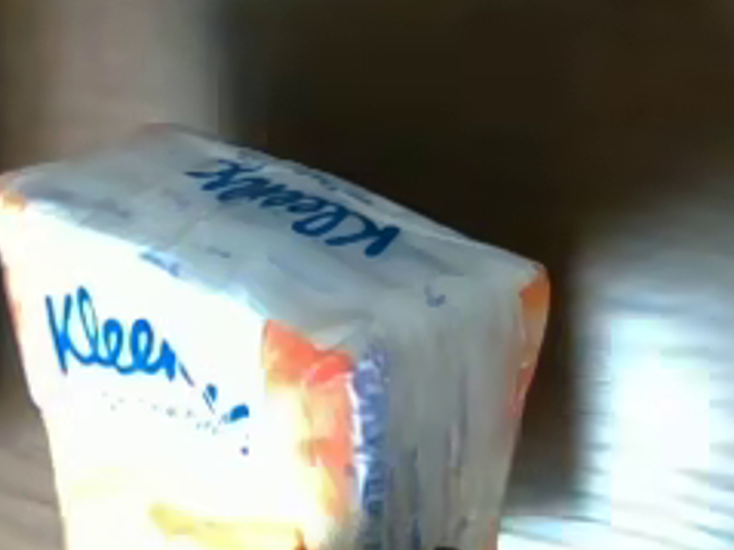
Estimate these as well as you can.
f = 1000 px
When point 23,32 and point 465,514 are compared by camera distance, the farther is point 23,32.
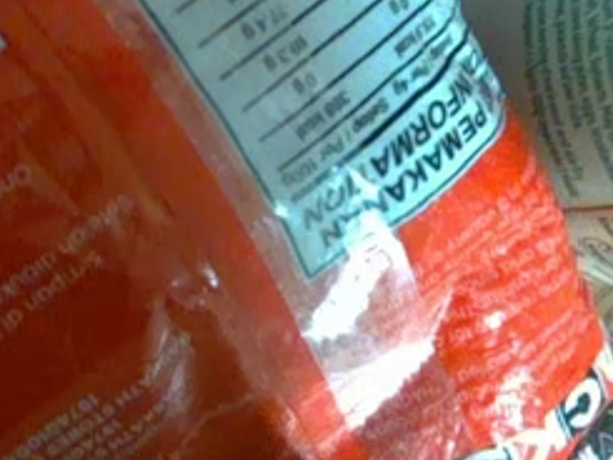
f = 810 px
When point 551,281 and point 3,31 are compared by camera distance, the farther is point 551,281.
